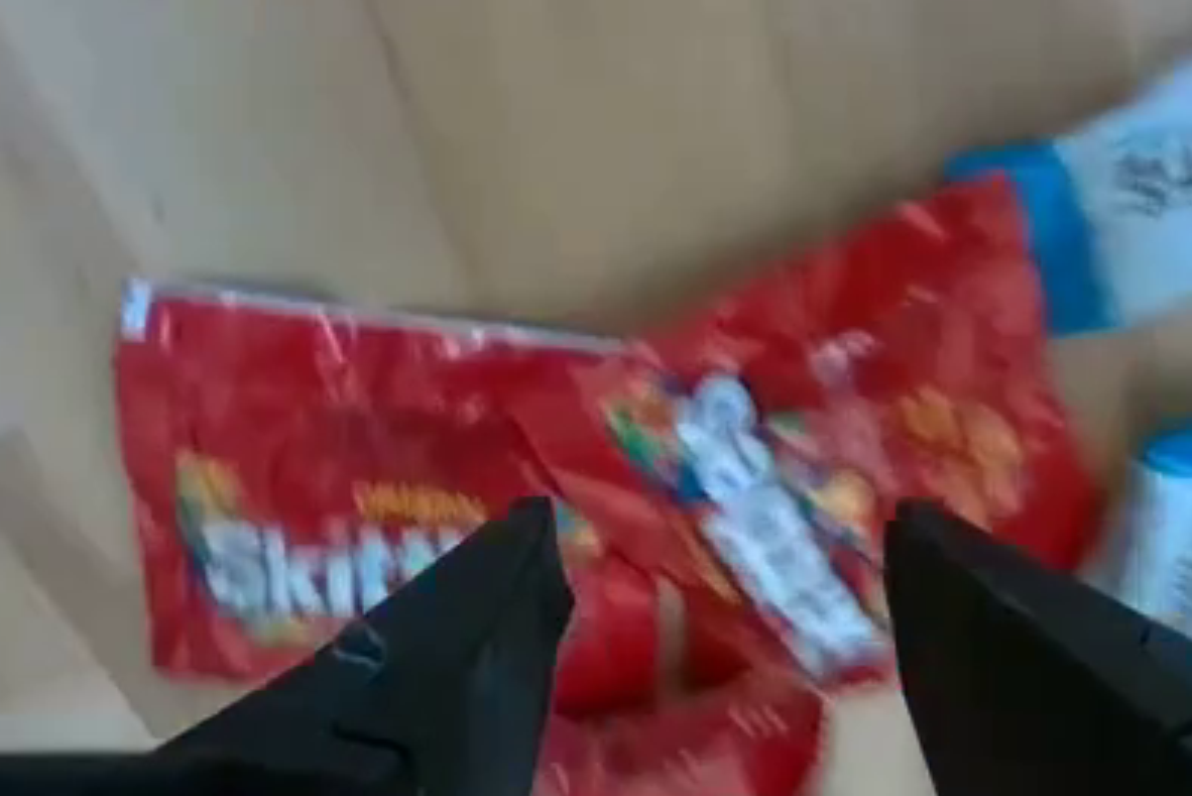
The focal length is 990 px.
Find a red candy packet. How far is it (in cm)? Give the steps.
Pixel: (845, 391)
Endpoints: (637, 560), (1044, 367)
Span in the image = √((1044 - 637)² + (560 - 367)²) = 450 px
True span ≈ 6.3 cm
Depth = focal length · true span / span in the image = 990 · 6.3 / 450 = 13.9 cm
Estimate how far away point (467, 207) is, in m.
0.131
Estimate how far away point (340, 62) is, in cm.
12.3
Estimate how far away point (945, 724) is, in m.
0.090
